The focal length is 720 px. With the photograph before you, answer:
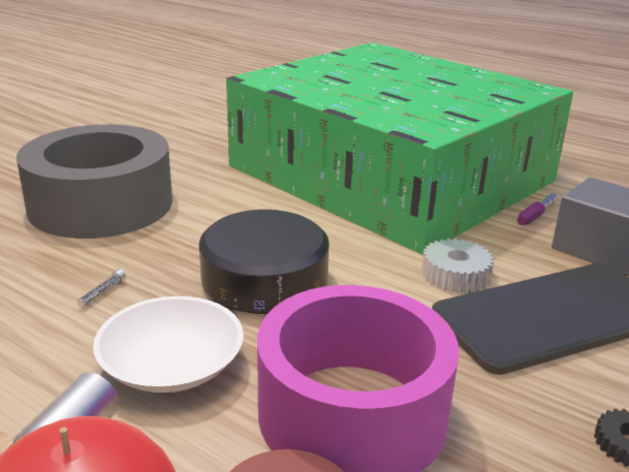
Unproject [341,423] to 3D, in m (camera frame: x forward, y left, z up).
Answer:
(0.313, -0.012, -0.082)

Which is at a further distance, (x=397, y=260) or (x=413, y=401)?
(x=397, y=260)

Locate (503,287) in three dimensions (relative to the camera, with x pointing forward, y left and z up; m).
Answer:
(0.469, -0.123, -0.033)

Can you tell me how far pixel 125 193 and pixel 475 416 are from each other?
294 millimetres

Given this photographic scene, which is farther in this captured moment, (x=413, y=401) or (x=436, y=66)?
(x=436, y=66)

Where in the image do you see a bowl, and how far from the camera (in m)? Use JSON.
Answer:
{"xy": [168, 343], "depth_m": 0.413}

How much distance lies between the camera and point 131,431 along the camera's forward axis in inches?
10.58

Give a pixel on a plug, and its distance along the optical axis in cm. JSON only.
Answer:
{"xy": [535, 210], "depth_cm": 56.6}

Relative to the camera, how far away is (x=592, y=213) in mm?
502

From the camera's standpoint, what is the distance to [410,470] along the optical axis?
13.16 inches

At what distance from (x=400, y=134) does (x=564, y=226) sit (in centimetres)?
13.7

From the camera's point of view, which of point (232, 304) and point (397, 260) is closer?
point (232, 304)

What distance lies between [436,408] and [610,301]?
19.1 centimetres

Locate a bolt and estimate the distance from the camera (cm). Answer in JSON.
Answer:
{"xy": [102, 287], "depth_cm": 45.8}

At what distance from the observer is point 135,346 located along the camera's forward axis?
0.409m

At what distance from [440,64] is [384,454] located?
0.435m

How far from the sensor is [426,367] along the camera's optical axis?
0.369m

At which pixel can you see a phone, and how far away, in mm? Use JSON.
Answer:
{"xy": [553, 316], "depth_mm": 442}

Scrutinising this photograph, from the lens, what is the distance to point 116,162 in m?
0.600

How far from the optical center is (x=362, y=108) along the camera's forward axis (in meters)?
0.547

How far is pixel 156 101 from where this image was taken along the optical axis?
2.656 ft
